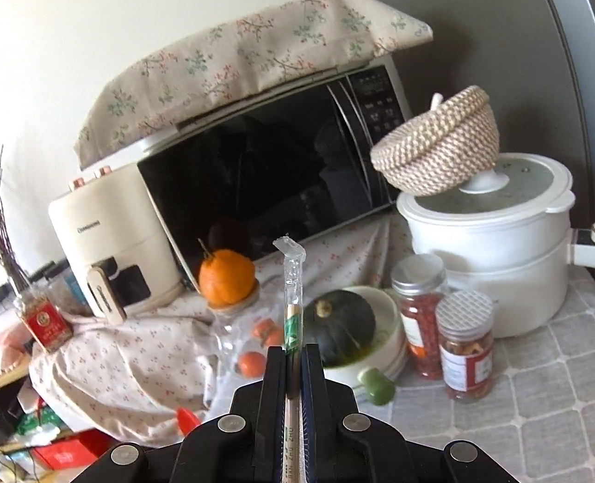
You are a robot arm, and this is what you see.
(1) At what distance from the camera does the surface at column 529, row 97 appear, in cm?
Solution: I'd estimate 43 centimetres.
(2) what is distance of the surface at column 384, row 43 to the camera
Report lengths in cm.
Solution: The camera is 47 centimetres from the surface at column 384, row 43.
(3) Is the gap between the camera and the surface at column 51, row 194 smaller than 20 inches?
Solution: No
